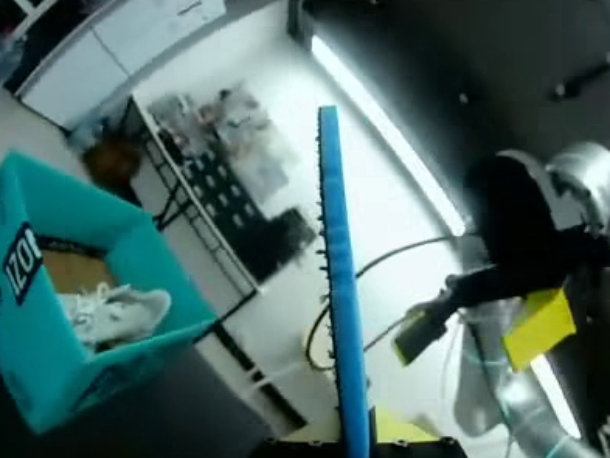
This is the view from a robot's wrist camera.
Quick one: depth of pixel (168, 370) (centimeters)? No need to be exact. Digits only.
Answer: 60
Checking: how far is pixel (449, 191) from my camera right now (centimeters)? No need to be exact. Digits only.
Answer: 266
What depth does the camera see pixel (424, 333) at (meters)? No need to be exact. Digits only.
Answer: 0.21
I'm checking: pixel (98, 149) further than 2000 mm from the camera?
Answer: Yes
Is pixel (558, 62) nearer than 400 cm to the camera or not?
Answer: Yes
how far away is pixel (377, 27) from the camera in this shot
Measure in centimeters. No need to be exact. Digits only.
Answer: 309
